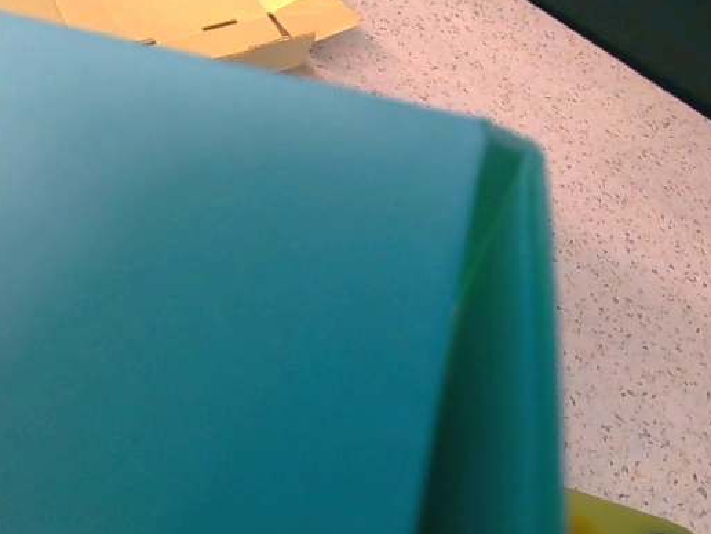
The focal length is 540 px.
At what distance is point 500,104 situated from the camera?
34.6 centimetres

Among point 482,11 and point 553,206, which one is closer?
point 553,206

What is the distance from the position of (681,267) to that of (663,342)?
0.06 m

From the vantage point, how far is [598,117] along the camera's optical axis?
369 mm

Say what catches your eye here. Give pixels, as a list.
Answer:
- box [178, 327]

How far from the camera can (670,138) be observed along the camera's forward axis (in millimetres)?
383

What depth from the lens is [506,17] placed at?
1.283 ft

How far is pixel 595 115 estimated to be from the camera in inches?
14.56

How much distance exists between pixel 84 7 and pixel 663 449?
370 mm

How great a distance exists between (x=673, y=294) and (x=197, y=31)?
30.4cm

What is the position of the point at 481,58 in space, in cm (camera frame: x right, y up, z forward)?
(8.4, 13.8, 36.2)

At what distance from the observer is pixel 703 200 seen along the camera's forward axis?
36.2cm

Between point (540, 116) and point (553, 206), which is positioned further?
point (540, 116)

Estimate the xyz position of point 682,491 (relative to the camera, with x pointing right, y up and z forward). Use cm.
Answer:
(15.7, -10.8, 25.7)

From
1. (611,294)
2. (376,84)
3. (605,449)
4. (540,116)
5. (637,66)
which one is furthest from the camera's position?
(637,66)

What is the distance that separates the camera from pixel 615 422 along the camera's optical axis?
0.26 meters

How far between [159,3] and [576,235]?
0.27 metres

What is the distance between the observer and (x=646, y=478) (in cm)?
25.4
